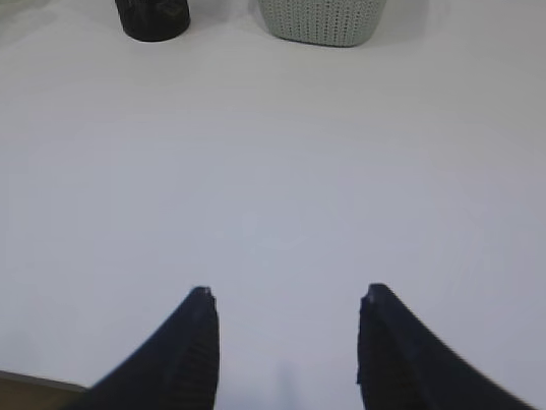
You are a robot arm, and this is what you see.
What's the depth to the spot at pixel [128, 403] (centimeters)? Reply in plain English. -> Approximately 7.3 centimetres.
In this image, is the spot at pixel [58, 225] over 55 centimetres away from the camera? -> No.
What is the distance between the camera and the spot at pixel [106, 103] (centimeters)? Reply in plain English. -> I'd estimate 50.8 centimetres.
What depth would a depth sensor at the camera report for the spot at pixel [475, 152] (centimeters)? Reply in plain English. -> About 45.4 centimetres.
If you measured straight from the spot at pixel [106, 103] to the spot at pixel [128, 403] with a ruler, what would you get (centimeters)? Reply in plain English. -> 47.7 centimetres or so.
